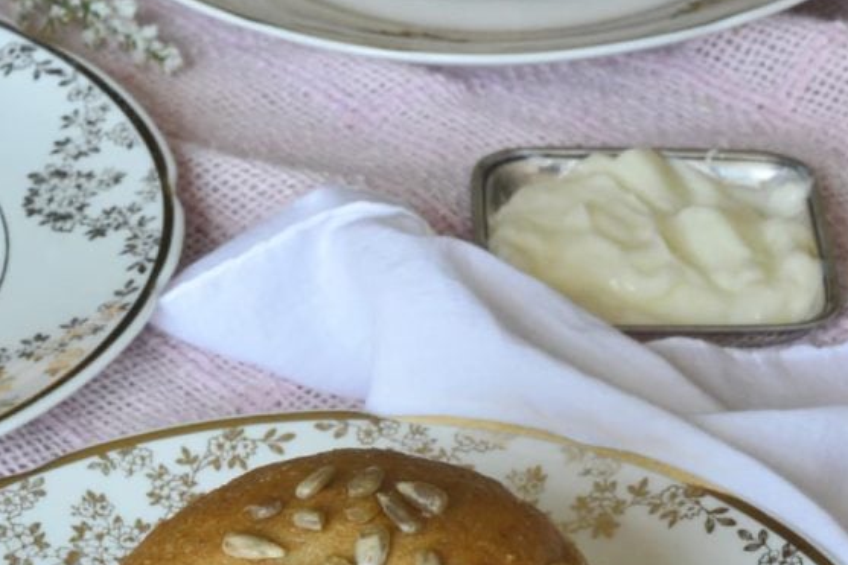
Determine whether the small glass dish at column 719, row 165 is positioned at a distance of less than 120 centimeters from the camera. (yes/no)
yes

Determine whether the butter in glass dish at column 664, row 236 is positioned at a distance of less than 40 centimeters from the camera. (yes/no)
no

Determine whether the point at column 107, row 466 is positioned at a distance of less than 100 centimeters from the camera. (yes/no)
yes

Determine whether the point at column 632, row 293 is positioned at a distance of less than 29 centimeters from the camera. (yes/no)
no

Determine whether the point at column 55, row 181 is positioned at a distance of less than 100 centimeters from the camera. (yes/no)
yes

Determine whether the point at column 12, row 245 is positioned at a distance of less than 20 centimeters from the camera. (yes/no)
no

